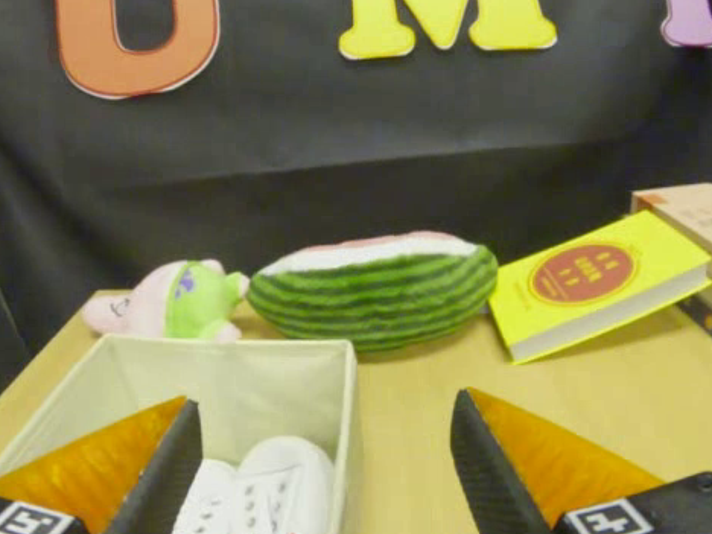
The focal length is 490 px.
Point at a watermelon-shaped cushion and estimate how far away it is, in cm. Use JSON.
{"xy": [378, 286], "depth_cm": 51.5}
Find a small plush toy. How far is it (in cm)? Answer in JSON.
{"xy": [172, 297], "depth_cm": 54.4}
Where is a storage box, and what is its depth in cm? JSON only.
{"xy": [309, 370], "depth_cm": 33.1}
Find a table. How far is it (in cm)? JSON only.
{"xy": [705, 416], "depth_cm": 34.4}
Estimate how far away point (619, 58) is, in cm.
69.4
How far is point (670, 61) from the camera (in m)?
0.689
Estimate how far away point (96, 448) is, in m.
0.107
